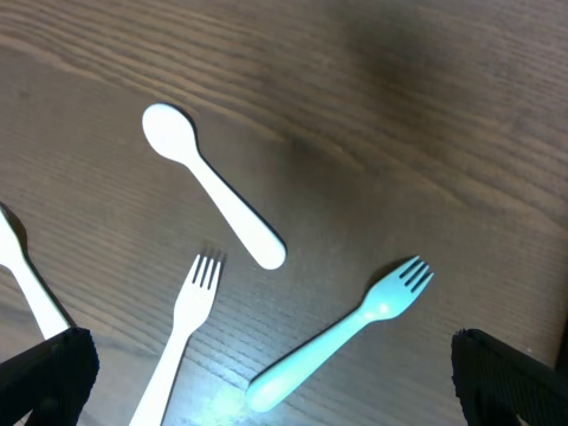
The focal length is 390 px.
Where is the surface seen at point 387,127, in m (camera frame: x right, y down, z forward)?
(0.078, -0.065, 0.294)

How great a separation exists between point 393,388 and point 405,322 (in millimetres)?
46

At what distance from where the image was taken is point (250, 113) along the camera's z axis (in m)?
0.298

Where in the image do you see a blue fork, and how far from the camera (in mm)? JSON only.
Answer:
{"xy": [343, 337], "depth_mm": 271}

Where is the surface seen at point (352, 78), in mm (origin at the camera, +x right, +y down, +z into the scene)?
(52, -104, 299)

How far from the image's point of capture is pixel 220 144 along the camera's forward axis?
0.296 metres

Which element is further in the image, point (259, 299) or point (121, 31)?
point (121, 31)

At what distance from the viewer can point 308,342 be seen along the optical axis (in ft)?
0.901

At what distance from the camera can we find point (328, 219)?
28.6cm

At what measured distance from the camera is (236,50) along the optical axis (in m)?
0.306

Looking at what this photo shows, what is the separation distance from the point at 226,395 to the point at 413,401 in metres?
0.131

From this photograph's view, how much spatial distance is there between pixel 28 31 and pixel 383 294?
0.357 m

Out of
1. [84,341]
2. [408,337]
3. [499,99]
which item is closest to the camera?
[84,341]

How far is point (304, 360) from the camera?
0.269 meters

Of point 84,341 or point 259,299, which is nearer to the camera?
point 84,341

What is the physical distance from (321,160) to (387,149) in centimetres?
5.0

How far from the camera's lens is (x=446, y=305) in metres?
0.276

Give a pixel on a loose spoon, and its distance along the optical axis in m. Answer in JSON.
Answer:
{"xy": [238, 215], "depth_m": 0.285}

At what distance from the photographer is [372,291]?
270 millimetres
